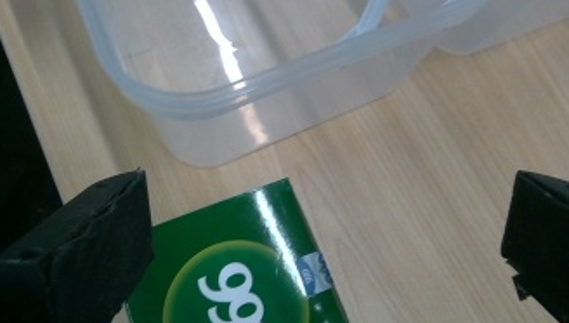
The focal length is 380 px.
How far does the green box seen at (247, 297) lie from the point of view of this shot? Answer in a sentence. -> I'd estimate 15 cm.
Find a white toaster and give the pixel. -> I don't see the white toaster anywhere in the frame.
